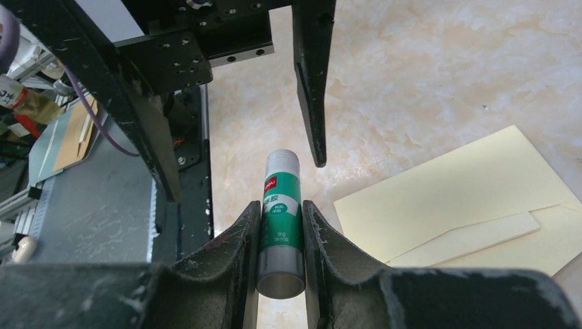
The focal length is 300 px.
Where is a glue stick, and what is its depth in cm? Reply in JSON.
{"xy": [281, 267], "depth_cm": 10.8}
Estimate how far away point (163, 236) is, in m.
0.484
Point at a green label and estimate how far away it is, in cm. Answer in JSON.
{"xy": [281, 229], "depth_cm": 12.3}
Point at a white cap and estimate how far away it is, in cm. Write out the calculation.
Position in the image: (283, 159)
Endpoints: (266, 162), (299, 163)
Size in pixels = √((299 − 266)² + (163 − 162)²) = 33 px
Physical size ≈ 1.8 cm
Depth = focal length × physical size / size in pixels = 300 × 1.8 / 33 = 16.4 cm
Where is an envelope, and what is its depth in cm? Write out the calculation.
Position in the image: (491, 181)
Endpoints: (436, 158), (475, 248)
Size in pixels = √((475 − 436)² + (248 − 158)²) = 98 px
Physical size ≈ 10.6 cm
Depth = focal length × physical size / size in pixels = 300 × 10.6 / 98 = 32.4 cm
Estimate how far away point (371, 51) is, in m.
0.456
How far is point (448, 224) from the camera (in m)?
0.311
